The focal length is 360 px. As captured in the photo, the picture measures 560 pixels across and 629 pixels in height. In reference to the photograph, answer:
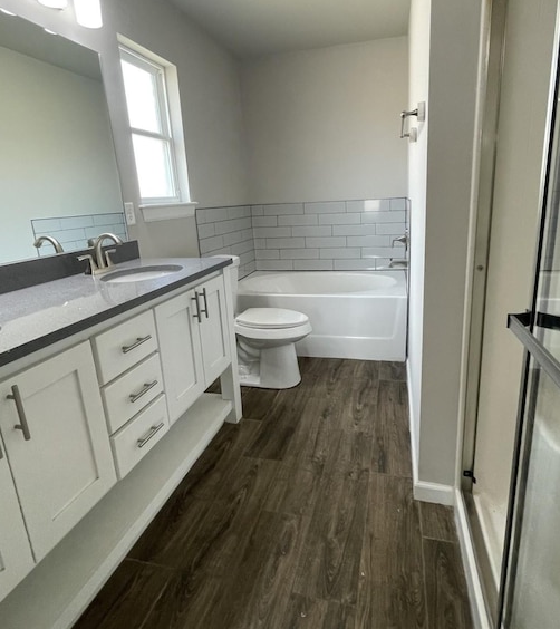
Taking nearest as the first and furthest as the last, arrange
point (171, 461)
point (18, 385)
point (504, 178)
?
point (18, 385) → point (504, 178) → point (171, 461)

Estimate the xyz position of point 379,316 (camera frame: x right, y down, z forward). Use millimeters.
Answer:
(745, 2, 2656)

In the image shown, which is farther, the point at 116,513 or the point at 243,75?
the point at 243,75

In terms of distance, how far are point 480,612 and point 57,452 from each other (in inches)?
47.9

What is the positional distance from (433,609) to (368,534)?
0.29 meters

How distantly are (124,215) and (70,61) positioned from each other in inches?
28.2

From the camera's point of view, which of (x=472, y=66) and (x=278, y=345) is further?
(x=278, y=345)

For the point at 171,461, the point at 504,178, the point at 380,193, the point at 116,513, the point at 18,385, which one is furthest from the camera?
the point at 380,193

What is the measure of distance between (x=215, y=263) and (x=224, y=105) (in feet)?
6.31

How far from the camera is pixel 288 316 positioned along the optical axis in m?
2.45

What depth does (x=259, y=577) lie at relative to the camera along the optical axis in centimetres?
125

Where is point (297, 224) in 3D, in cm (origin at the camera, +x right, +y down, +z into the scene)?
(18, -90, 350)

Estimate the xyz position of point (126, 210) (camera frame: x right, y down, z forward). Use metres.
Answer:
(-0.83, -0.58, 1.96)

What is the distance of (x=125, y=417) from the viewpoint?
1.24 meters

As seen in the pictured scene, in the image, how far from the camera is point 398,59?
2.84m

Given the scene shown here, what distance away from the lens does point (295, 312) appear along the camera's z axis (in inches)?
98.4

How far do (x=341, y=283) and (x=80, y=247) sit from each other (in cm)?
225

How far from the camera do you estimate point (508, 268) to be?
1.08m

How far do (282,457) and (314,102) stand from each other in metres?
2.95

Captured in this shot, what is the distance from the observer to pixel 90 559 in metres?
1.23

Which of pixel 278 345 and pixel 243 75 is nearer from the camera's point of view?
pixel 278 345

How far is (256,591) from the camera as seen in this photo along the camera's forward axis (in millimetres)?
1211

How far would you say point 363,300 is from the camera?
264cm
